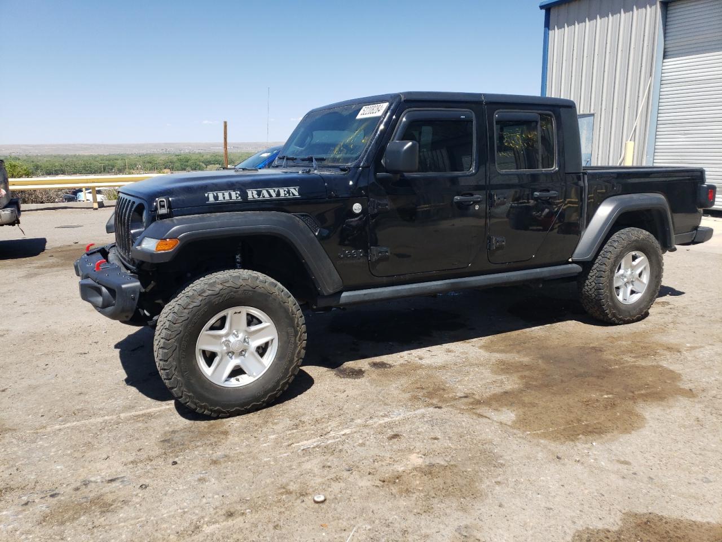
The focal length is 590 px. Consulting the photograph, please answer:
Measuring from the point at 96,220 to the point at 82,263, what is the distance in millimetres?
9833

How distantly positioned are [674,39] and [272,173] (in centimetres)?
1213

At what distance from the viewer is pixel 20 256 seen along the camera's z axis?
909 cm

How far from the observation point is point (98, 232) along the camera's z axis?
447 inches

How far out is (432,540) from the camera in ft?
8.00

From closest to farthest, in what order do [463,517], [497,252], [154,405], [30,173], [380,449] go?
1. [463,517]
2. [380,449]
3. [154,405]
4. [497,252]
5. [30,173]

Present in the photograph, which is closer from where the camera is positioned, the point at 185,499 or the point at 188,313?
the point at 185,499

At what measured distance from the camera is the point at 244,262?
3994 millimetres

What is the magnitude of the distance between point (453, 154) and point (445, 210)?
1.44 feet

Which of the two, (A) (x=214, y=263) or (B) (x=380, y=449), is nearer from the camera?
(B) (x=380, y=449)

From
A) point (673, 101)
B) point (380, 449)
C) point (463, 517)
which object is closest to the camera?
point (463, 517)

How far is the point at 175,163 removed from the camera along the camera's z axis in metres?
66.6

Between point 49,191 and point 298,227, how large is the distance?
64.2 feet

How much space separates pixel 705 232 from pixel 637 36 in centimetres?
919

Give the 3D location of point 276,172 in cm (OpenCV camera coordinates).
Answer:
(-60, -70, 421)

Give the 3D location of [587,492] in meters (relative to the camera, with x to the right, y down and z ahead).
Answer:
(1.06, 1.03, 2.76)

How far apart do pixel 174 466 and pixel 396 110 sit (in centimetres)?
273

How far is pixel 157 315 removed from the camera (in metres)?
3.95

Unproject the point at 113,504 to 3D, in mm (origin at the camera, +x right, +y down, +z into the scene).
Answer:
(-1140, 1073, 2719)

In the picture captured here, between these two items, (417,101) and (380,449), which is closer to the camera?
(380,449)

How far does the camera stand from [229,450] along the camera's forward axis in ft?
10.5

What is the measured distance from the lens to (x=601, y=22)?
1390cm

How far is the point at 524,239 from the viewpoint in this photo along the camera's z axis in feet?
15.6
